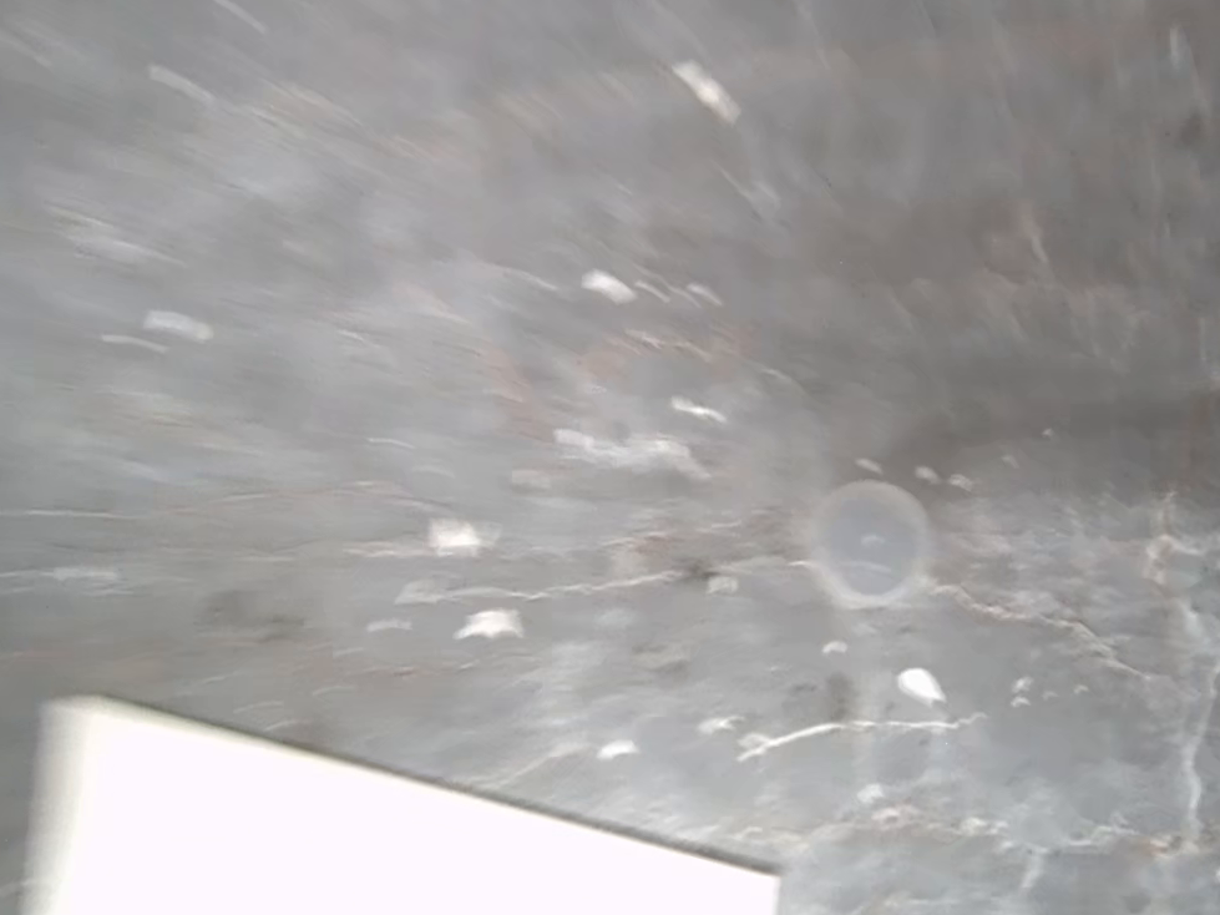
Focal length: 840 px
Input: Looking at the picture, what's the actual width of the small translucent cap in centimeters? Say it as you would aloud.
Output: Three centimetres.
